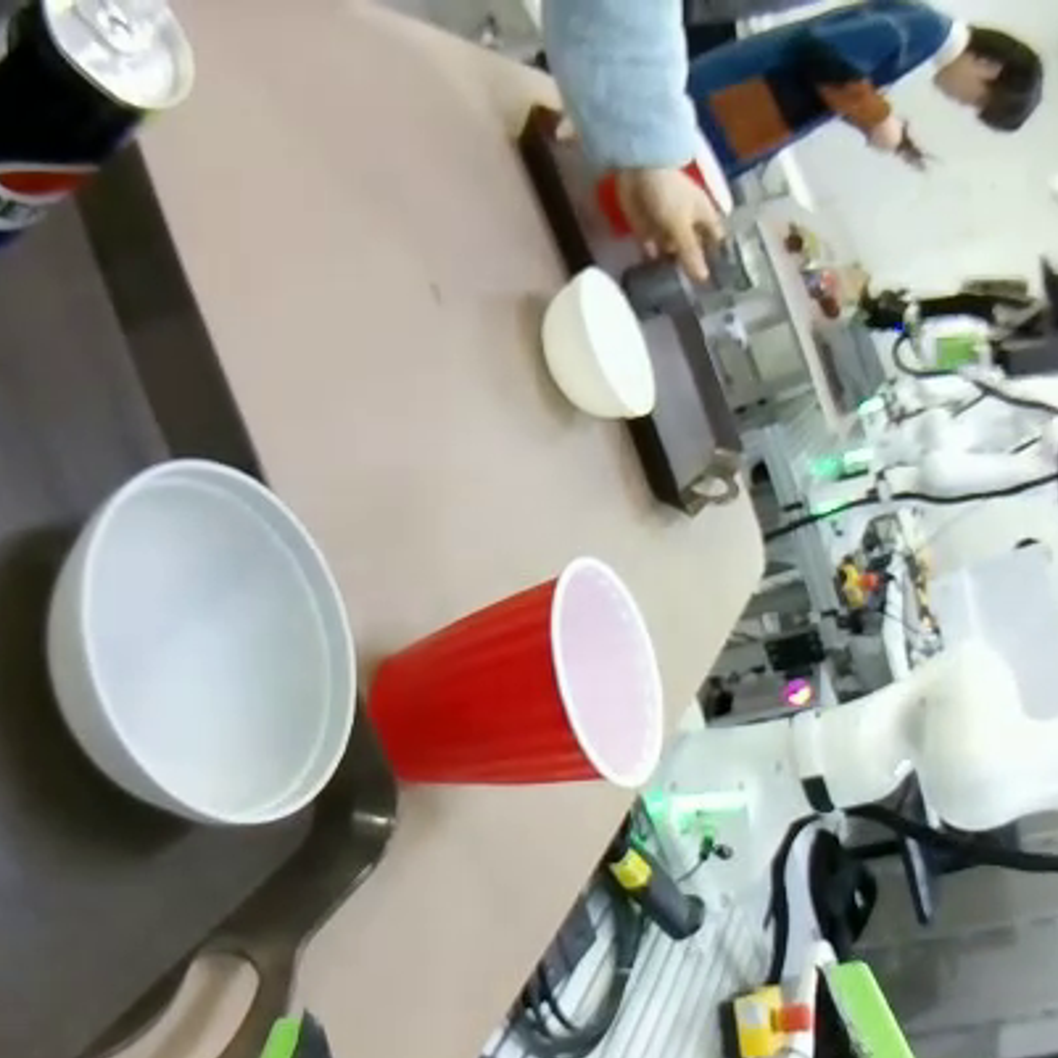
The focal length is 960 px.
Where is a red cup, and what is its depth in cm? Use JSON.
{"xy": [539, 687], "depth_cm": 35.8}
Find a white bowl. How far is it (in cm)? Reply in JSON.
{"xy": [199, 618], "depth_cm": 30.9}
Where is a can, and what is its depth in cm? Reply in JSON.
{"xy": [64, 77], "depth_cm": 17.7}
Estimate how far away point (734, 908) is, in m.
1.17
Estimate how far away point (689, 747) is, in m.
1.07
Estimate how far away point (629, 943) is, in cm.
89.1
